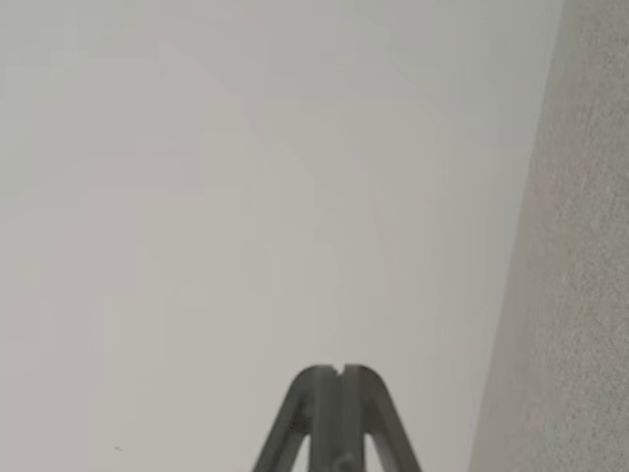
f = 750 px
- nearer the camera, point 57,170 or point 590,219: Point 590,219.
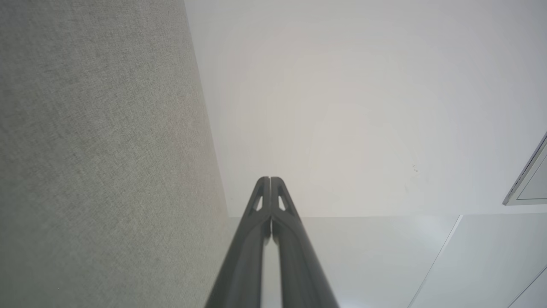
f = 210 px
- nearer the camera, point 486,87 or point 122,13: Point 122,13.
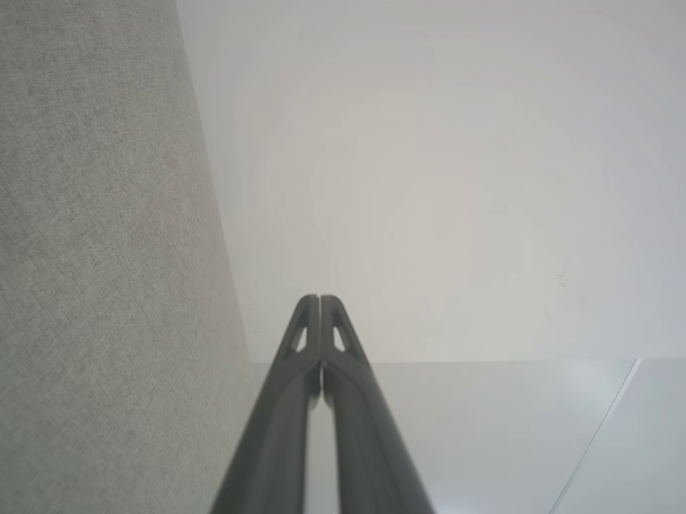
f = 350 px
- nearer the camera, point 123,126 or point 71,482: Point 71,482.
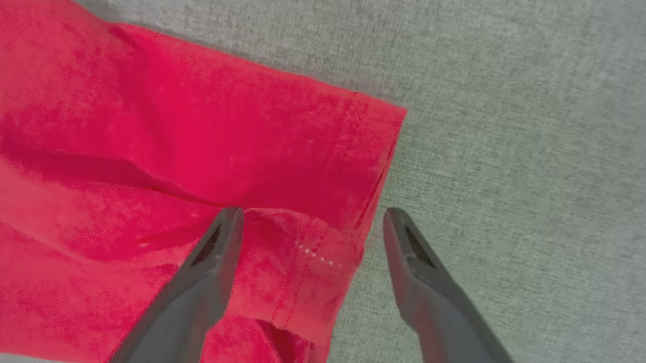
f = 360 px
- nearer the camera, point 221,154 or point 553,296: Point 221,154.
